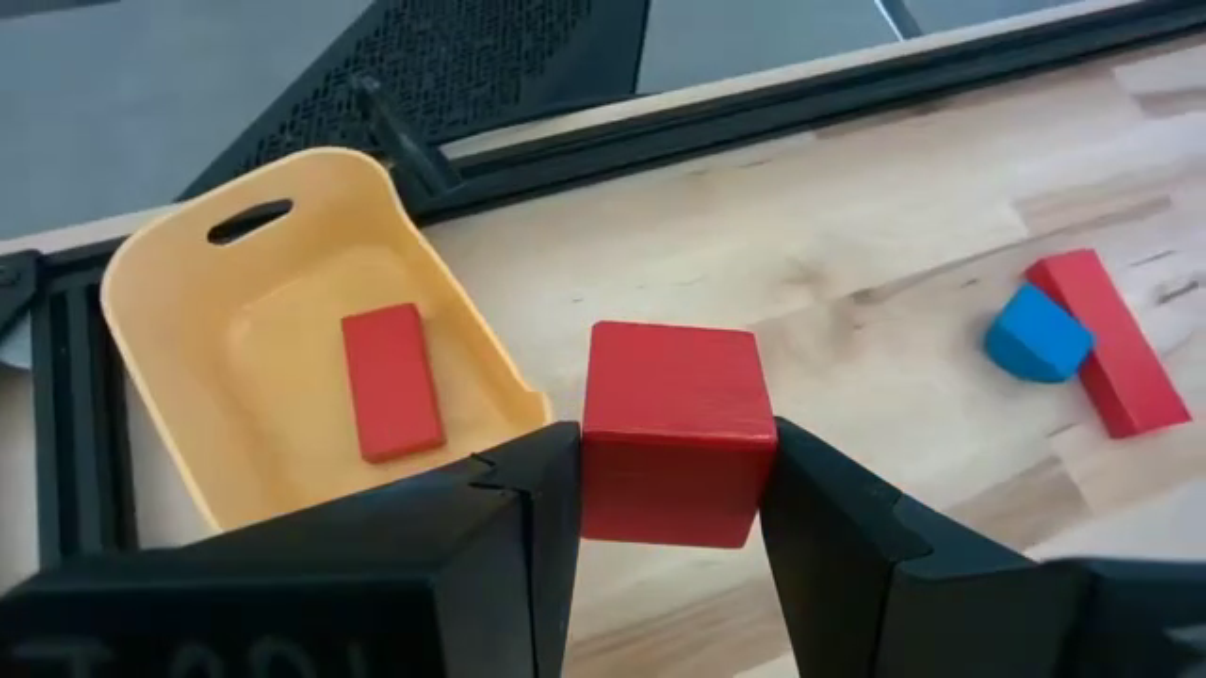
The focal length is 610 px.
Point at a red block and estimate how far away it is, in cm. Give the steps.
Location: (1124, 377)
Opposite edges: (1061, 254), (1152, 430)
Size in the image = √((1152 − 1061)² + (430 − 254)²) = 198 px
Physical size ≈ 8.9 cm
Depth = focal length × physical size / size in the image = 610 × 8.9 / 198 = 27.4 cm
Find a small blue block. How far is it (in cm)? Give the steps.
Location: (1037, 339)
Opposite edges: (1000, 312), (1075, 372)
Size in the image = √((1075 − 1000)² + (372 − 312)²) = 96 px
Physical size ≈ 4.1 cm
Depth = focal length × physical size / size in the image = 610 × 4.1 / 96 = 26.1 cm
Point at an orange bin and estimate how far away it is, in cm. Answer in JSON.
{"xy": [228, 300], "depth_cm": 25.3}
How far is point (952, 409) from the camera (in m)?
0.278
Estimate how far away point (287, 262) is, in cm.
25.9
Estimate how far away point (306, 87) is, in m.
0.647
